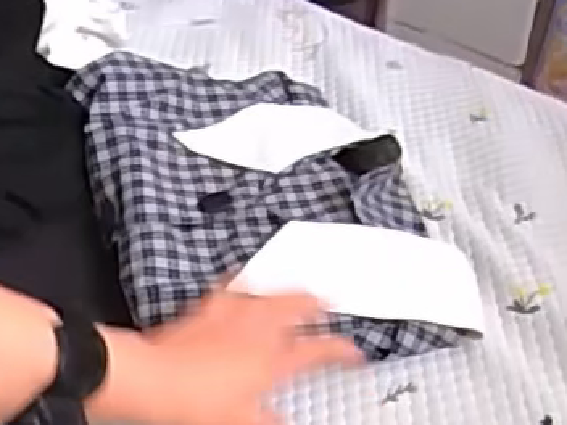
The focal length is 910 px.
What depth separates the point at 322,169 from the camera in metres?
0.816

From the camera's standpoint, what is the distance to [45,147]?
77.3 centimetres

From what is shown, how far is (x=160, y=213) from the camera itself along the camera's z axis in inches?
29.12

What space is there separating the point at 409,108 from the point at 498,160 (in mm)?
121

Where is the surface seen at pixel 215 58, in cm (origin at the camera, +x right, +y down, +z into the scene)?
(-7.6, -17.1, 101.2)

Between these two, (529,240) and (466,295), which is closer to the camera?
(466,295)

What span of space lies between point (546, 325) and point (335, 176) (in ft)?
0.719

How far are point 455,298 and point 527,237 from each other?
0.163 m

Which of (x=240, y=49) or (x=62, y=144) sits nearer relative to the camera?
(x=62, y=144)

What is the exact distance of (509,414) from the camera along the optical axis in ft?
2.237

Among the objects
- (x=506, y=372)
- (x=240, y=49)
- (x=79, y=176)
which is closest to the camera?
(x=506, y=372)

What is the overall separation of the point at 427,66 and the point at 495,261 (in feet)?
1.175

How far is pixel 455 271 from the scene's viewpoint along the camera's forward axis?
72.7 centimetres

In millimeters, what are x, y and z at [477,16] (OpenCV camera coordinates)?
(377, -381, 1775)

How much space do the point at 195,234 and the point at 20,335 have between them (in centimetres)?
30.0

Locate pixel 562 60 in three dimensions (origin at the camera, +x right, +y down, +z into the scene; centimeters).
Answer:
(56.5, -30.8, 184.6)

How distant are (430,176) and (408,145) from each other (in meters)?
0.051

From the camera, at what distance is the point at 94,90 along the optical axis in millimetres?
811

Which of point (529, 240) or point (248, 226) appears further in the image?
point (529, 240)

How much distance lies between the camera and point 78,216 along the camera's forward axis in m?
0.761

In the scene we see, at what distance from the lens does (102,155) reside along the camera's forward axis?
77.9 cm

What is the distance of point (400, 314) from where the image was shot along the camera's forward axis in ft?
2.292

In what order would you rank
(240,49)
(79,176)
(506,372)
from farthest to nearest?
(240,49)
(79,176)
(506,372)
